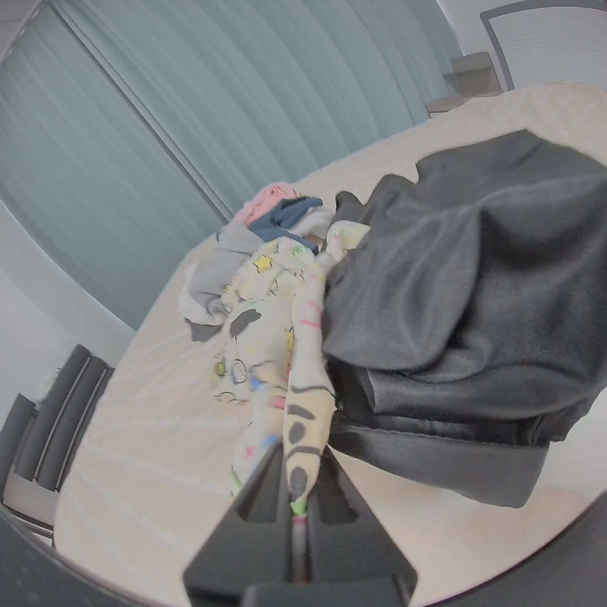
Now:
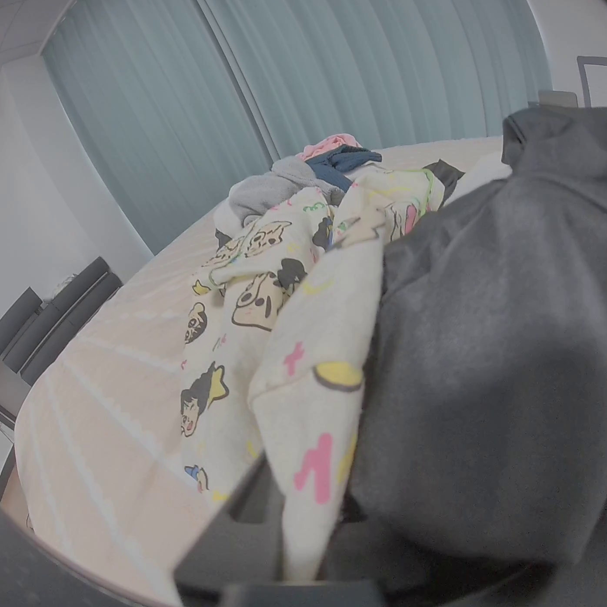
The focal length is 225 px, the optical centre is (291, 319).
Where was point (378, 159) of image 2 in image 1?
[319, 203]
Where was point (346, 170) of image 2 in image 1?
[291, 225]
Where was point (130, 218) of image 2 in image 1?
[98, 298]
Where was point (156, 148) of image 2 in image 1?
[103, 225]
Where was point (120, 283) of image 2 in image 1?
[106, 365]
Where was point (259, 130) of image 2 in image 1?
[197, 183]
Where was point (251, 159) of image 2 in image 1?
[196, 213]
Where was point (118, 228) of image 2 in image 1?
[89, 312]
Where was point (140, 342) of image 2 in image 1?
[150, 454]
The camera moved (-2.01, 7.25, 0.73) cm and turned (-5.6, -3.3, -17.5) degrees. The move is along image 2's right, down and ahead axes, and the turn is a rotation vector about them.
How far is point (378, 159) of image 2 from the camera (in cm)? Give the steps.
Same point in image 1: (319, 203)
Lens distortion: too large to triangulate
Depth by eye ≈ 32.4 cm
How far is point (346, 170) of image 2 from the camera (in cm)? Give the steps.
Same point in image 1: (291, 225)
Lens distortion: too large to triangulate
Depth by eye ≈ 33.9 cm
